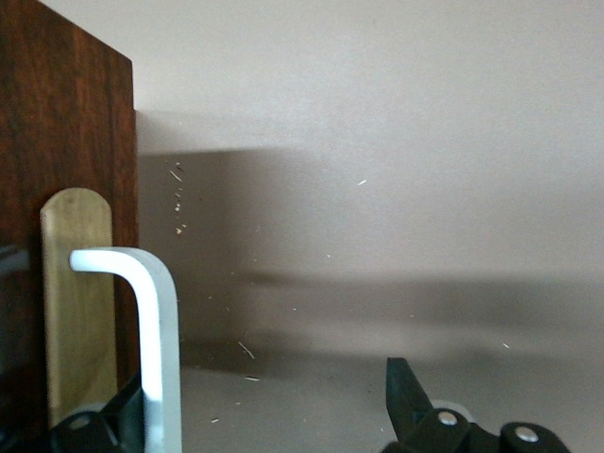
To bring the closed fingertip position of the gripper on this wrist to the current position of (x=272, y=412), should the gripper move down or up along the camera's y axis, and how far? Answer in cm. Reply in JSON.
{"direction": "down", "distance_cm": 7.6}

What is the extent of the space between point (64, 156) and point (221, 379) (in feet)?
0.68

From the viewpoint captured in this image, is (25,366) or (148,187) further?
(148,187)

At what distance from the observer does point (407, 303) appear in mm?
250

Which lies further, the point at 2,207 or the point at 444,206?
the point at 444,206

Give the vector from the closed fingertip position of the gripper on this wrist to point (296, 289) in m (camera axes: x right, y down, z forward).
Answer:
(0.004, -0.020, 0.102)

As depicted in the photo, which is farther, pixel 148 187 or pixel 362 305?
pixel 148 187

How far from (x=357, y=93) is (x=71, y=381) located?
223 mm

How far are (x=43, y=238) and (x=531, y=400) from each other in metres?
0.29

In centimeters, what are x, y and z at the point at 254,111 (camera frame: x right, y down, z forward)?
(-3.6, -8.6, 26.3)

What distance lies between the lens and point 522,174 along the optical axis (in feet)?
0.75

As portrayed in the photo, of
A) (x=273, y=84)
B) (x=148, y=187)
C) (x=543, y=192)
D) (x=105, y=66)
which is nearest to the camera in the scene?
(x=105, y=66)

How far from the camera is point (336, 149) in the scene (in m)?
0.25

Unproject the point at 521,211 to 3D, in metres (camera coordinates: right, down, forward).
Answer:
(0.138, -0.012, 0.231)

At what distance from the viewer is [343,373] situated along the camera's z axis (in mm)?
263

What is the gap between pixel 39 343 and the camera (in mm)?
127

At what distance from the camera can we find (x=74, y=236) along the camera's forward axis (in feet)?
0.44

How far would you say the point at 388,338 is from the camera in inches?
10.01

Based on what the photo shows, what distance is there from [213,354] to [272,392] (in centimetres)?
5.3

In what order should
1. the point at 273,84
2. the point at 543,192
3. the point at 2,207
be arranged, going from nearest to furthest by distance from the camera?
1. the point at 2,207
2. the point at 543,192
3. the point at 273,84

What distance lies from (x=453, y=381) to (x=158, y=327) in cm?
20.9

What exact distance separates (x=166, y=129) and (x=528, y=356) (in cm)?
30.1

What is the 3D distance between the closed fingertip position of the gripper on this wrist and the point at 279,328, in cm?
10.7

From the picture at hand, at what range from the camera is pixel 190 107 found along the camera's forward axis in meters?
0.27

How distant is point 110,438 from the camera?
0.10 m

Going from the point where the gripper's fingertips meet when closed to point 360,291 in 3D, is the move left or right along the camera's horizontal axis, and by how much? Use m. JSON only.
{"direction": "right", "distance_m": 0.049}

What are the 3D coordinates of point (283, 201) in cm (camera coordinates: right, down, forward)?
(-1.5, -2.1, 26.3)
